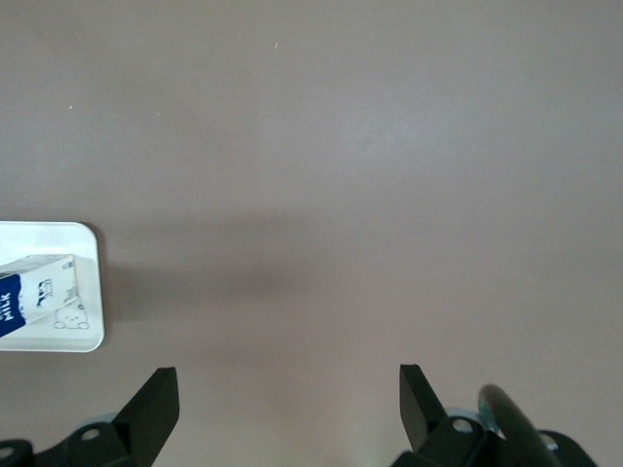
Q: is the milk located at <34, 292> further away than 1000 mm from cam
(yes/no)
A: no
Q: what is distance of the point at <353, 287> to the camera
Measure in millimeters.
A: 603 mm
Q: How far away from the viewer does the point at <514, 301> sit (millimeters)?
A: 599 mm
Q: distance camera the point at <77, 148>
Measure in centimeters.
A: 57.7 cm
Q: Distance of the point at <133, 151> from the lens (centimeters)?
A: 57.5 cm
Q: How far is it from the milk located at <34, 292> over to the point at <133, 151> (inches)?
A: 9.6 in
